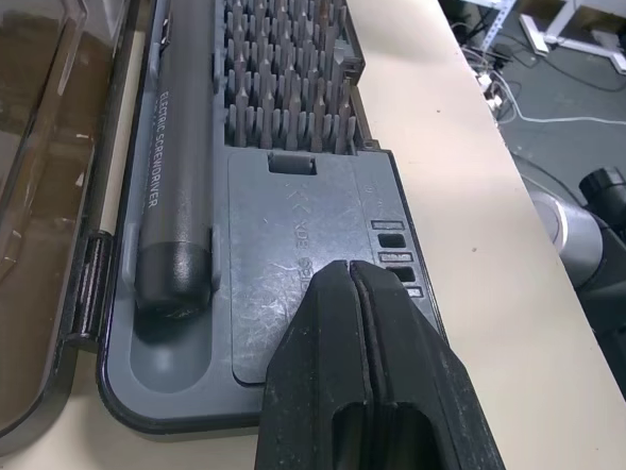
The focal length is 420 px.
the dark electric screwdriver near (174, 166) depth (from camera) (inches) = 4
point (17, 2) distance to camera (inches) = 6
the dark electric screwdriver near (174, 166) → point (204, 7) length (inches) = 3
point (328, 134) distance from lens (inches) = 5
